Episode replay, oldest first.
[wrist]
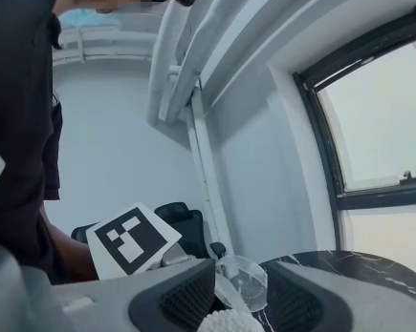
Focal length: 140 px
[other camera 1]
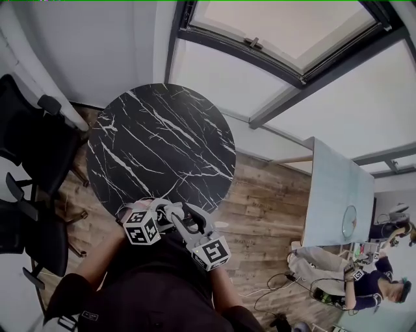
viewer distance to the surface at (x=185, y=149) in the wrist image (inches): 63
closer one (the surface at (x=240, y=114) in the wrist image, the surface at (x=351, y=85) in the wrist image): surface at (x=351, y=85) in the wrist image
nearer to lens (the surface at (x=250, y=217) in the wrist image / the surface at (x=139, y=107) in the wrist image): surface at (x=250, y=217) in the wrist image
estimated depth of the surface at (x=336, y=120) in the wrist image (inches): 26
